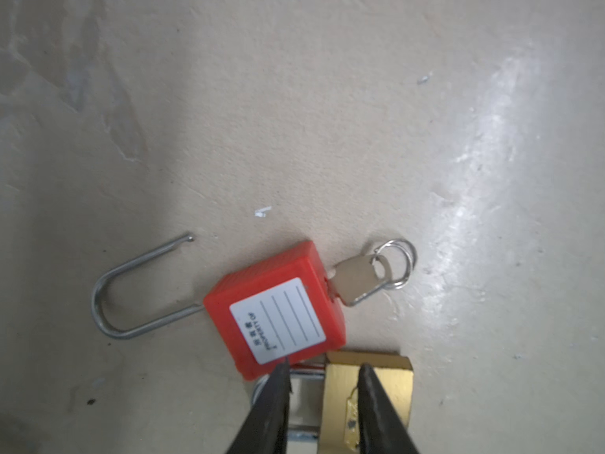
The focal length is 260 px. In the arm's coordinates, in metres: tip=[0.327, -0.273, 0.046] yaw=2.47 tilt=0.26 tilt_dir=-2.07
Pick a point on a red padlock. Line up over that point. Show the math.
Red padlock: at (277, 315)
Spot straight below the gripper: (324, 357)
Gap right in the picture ≈ -0.018 m
Gap up in the picture ≈ 0.018 m
Picture right, in the arm's axes = (cos(yaw), sin(yaw)) = (cos(2.47), sin(2.47)) = (-0.783, 0.622)
Picture up, in the arm's axes = (-sin(yaw), cos(yaw)) = (-0.622, -0.783)
Move = gap right × picture right + gap up × picture up = -0.018 × (-0.783, 0.622) + 0.018 × (-0.622, -0.783) = (0.003, -0.025) m
Target = tip + move = (0.327, -0.273) + (0.003, -0.025) = (0.330, -0.298) m
Length of the move = √(0.003² + (-0.025)²) = 0.025 m
Already lined up (within 0.02 m)? 0.025 ≥ 0.02, so no
